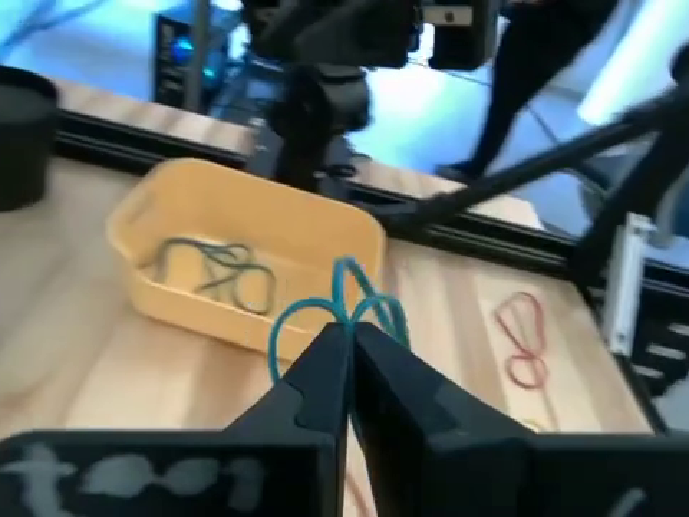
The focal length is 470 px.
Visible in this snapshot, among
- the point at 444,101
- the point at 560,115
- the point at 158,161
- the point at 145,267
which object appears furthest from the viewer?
the point at 560,115

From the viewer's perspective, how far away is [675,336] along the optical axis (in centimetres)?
63.9

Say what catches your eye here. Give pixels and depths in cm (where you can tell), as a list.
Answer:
- blue rubber band [335, 310]
- yellow-orange bin [240, 269]: 43.8 cm

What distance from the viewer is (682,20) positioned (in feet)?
9.888

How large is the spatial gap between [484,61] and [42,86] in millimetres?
392

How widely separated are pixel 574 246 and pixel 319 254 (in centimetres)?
33.6

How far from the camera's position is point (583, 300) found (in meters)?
0.574

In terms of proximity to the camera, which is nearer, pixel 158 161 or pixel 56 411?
pixel 56 411

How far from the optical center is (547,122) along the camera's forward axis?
11.138 ft

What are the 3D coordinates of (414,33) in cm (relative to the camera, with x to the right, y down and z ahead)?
(4.3, -13.9, 29.2)

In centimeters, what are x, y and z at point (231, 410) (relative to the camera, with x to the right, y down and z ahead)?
(-8.2, 10.9, 32.9)

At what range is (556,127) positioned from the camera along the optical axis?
11.095 feet

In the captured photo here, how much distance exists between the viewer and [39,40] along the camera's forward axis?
2.554 m

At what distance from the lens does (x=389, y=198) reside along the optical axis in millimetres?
590

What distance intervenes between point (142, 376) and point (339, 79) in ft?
1.047

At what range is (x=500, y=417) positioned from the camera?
65 mm

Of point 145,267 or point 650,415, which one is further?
point 650,415

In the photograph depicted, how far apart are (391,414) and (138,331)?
1.082 feet
